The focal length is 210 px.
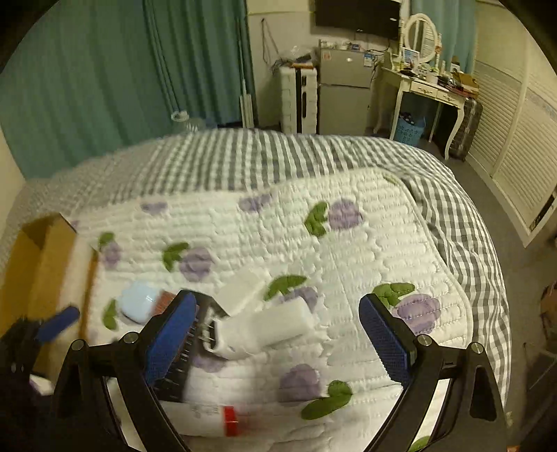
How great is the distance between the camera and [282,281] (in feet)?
0.766

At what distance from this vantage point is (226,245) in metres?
0.258

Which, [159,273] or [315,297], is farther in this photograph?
[159,273]

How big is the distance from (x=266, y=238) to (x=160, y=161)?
24.7 centimetres

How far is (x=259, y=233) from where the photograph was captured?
0.260m

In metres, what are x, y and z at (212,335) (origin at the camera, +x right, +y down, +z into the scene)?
(-0.060, 0.093, 0.176)

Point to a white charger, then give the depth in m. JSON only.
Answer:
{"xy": [272, 329], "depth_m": 0.171}

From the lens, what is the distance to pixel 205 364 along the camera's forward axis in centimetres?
18.6

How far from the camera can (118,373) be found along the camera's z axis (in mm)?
44

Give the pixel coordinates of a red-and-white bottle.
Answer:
(212, 422)

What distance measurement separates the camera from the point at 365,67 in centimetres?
111.8

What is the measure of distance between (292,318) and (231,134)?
33.7cm

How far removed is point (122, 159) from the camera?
36.2cm

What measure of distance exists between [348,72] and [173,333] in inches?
67.28

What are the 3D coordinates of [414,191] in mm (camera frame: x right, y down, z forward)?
(180, -56, 241)

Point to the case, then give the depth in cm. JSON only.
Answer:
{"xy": [141, 301], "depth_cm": 21.4}

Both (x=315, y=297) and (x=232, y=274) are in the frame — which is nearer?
(x=315, y=297)

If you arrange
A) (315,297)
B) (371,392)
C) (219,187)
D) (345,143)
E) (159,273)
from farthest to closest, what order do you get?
(345,143), (219,187), (159,273), (315,297), (371,392)

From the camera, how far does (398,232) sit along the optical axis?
0.708ft

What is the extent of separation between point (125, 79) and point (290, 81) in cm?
127.3
